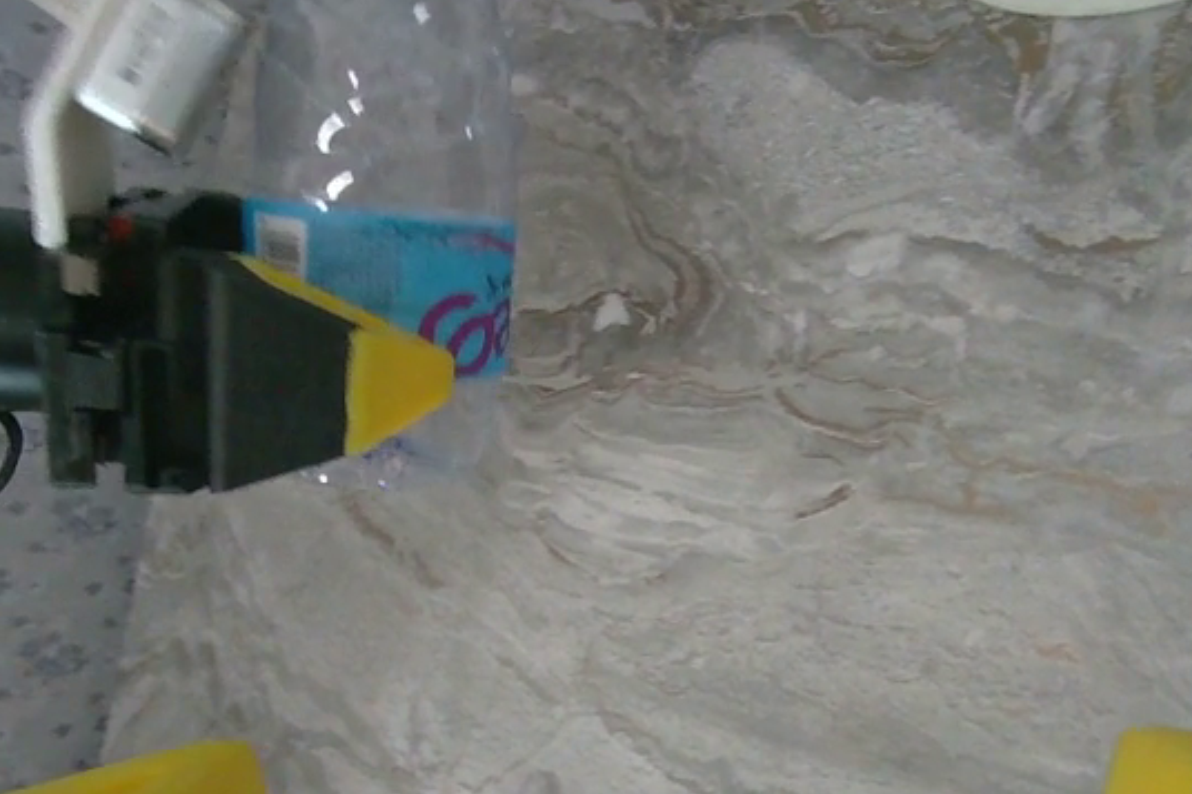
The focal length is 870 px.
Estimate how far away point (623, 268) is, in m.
0.402
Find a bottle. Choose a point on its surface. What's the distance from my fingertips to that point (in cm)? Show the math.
Where the fingertips would meet: pixel (686, 776), depth: about 9.3 cm
Bottle: pixel (385, 123), depth: about 24.1 cm
Ahead = object depth - fingertip depth = 24.1 - 9.3 = 14.8 cm
Right of the fingertips: about -8.2 cm
Down from the fingertips: about -12.6 cm
Total distance = sqrt(ahead^2 + right^2 + down^2) = sqrt(14.8^2 + (-8.2)^2 + (-12.6)^2) = 21.1 cm
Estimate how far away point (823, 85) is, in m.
0.348
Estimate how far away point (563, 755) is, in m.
0.363
